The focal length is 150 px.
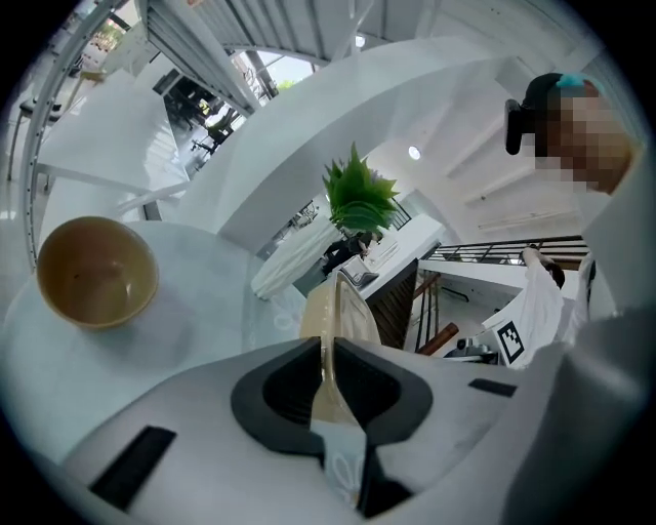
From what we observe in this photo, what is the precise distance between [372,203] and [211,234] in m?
0.341

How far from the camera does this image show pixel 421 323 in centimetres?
270.3

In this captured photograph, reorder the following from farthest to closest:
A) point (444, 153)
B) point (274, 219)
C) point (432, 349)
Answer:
point (444, 153), point (432, 349), point (274, 219)

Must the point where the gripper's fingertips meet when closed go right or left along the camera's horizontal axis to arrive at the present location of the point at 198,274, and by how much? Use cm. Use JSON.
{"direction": "left", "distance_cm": 21.6}

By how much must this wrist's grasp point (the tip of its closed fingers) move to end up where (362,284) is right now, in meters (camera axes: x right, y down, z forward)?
(0.564, 0.296, 2.366)

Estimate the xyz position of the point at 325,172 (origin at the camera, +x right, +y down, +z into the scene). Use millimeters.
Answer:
(-5, -268, 421)

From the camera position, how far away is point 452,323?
2037 mm

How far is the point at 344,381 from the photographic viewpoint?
0.291 ft

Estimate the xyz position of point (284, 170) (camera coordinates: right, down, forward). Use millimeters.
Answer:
(-95, -206, 310)

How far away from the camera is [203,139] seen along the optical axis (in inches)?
63.08

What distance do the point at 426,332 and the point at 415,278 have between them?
6.777 ft

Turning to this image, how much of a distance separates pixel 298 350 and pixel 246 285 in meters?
0.256

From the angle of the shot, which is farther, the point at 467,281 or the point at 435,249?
the point at 435,249

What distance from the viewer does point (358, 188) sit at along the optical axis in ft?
0.751

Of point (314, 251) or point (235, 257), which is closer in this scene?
point (314, 251)

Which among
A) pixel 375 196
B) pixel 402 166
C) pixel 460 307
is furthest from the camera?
pixel 402 166

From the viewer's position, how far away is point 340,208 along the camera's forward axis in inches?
9.90

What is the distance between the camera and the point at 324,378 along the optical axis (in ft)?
0.322

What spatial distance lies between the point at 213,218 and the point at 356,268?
2530 mm

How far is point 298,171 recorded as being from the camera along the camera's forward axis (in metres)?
0.343

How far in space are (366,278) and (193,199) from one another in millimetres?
2406

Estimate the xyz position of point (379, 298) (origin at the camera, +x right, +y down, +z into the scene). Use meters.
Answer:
(0.756, 0.516, 2.141)

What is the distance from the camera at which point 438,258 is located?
439.4cm

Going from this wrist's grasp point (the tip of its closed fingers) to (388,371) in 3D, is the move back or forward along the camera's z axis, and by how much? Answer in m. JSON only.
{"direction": "back", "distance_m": 0.048}

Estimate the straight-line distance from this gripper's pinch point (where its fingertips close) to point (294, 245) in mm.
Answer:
202

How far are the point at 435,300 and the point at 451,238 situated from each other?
3270 millimetres

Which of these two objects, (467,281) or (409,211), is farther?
(409,211)
